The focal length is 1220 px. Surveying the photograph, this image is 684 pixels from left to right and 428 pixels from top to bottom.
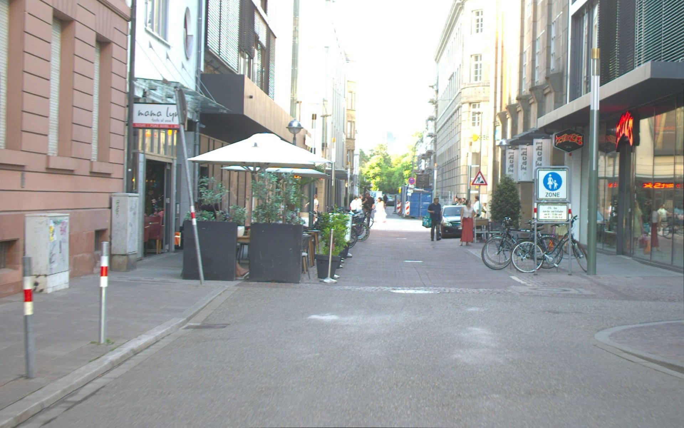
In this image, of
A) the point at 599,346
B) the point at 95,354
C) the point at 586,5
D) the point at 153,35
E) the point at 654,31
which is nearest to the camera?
the point at 95,354

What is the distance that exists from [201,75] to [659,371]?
21.0 m

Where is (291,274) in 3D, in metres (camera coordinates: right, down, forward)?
(-0.81, 1.10, 20.73)

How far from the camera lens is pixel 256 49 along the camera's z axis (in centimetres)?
4092

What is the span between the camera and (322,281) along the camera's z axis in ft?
71.2

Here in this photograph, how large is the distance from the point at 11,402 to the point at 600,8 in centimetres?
3125

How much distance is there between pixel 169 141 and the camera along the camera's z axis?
2721 centimetres

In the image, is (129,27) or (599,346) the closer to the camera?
(599,346)

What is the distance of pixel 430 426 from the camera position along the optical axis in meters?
8.31

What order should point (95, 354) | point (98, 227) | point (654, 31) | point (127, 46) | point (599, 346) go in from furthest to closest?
point (654, 31) > point (127, 46) > point (98, 227) > point (599, 346) > point (95, 354)

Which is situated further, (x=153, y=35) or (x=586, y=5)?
(x=586, y=5)

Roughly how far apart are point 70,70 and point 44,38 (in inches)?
88.8

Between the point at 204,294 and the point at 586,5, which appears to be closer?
the point at 204,294

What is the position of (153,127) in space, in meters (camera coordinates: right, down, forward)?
(-3.58, -1.57, 23.45)

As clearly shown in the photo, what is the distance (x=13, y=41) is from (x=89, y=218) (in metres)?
4.15

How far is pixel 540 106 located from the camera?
52548 millimetres

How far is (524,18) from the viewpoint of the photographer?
62.0 meters

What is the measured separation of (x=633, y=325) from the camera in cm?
1533

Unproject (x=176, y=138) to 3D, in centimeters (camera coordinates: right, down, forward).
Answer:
(-375, -162, 2800)

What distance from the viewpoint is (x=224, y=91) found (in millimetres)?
31965

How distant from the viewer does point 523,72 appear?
204 ft

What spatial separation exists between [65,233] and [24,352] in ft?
19.5

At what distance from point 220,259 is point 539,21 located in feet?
123
